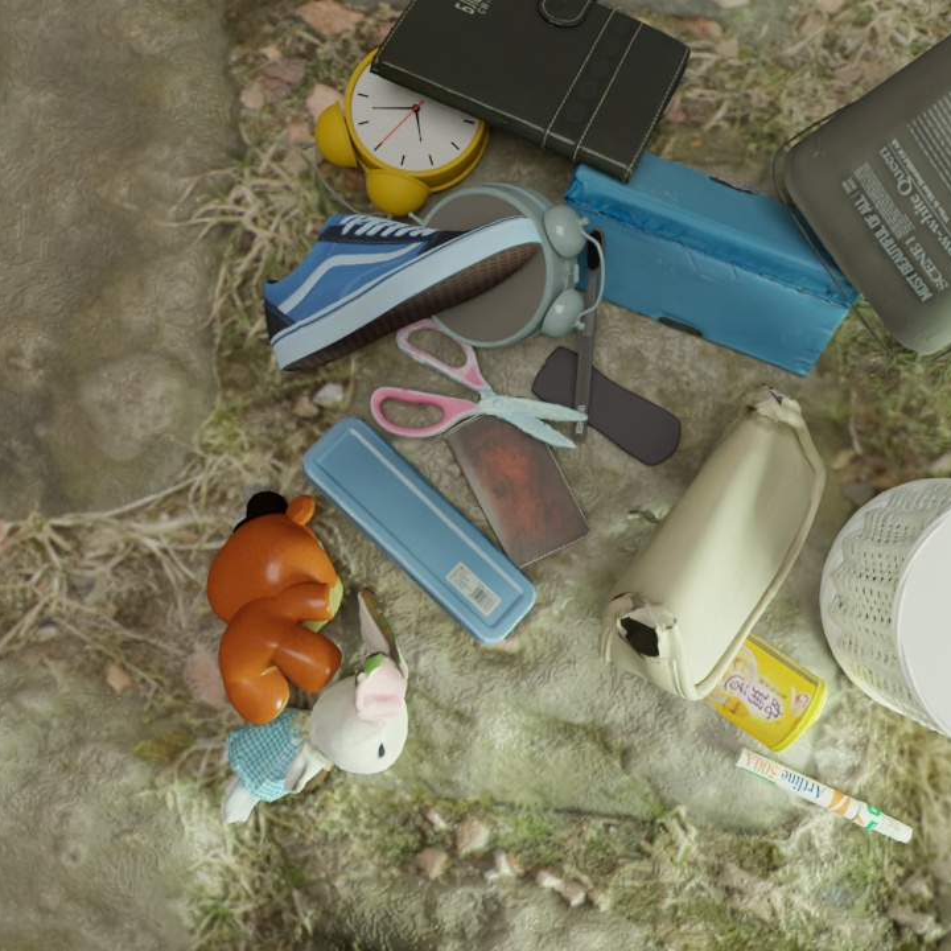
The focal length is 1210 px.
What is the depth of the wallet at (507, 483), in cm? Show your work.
Edges: (480, 415), (553, 553)
True size ≈ 12.2 cm
Apparent size = sqrt((553 - 480)^2 + (553 - 415)^2) = 156 px
Distance = focal length * true size / apparent size = 1210 * 12.2 / 156 = 94.6 cm
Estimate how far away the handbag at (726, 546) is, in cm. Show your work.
Edges: (798, 402), (624, 669)
True size ≈ 22.3 cm
Apparent size = sqrt((798 - 624)^2 + (669 - 402)^2) = 319 px
Distance = focal length * true size / apparent size = 1210 * 22.3 / 319 = 84.6 cm
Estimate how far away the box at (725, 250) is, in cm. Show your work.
Edges: (564, 198), (848, 310)
True size ≈ 23.8 cm
Apparent size = sqrt((848 - 564)^2 + (310 - 198)^2) = 305 px
Distance = focal length * true size / apparent size = 1210 * 23.8 / 305 = 94.4 cm
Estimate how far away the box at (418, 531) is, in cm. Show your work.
Edges: (322, 436), (518, 624)
True size ≈ 21.1 cm
Apparent size = sqrt((518 - 322)^2 + (624 - 436)^2) = 272 px
Distance = focal length * true size / apparent size = 1210 * 21.1 / 272 = 93.9 cm
